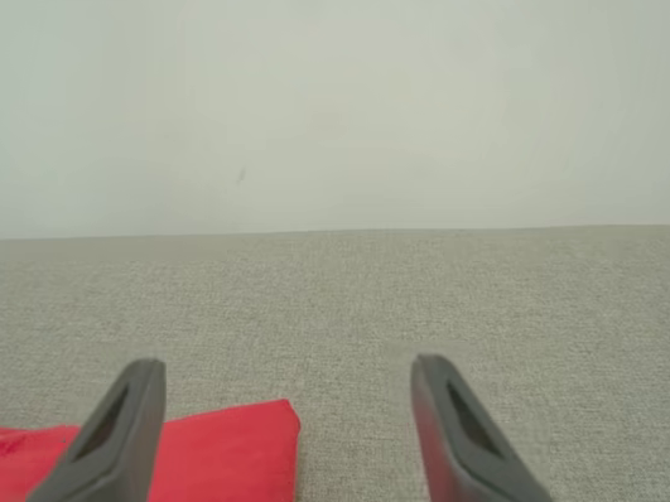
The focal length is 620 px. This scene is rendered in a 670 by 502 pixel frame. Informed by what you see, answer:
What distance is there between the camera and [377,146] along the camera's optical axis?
0.622 metres

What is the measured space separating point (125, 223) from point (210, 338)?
1.266 ft

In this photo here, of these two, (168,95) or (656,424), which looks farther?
(168,95)

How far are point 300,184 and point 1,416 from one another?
41.1 centimetres

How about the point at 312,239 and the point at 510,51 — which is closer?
the point at 312,239

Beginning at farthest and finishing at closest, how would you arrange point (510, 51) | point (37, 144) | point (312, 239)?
point (37, 144)
point (510, 51)
point (312, 239)

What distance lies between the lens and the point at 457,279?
391 mm

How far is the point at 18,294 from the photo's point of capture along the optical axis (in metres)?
0.393

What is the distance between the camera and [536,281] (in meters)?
0.388

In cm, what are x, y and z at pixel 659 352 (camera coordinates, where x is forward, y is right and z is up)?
(31.4, 16.5, -5.2)

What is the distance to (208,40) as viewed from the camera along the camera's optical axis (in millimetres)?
598

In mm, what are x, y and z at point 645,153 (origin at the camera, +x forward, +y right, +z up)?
(604, 287, 88)

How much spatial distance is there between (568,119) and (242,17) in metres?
0.308

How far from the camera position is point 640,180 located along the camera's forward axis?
2.015ft

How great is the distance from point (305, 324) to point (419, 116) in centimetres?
32.8

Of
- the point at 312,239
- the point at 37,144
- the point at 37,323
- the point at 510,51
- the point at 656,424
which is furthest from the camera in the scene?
the point at 37,144

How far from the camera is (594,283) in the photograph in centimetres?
38.5

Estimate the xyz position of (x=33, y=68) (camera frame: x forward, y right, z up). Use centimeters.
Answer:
(61.9, -29.2, 17.5)

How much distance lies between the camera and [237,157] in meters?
0.637

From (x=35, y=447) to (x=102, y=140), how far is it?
0.475 metres

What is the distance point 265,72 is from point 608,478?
479 mm

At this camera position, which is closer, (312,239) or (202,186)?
(312,239)

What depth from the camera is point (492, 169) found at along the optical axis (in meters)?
0.621
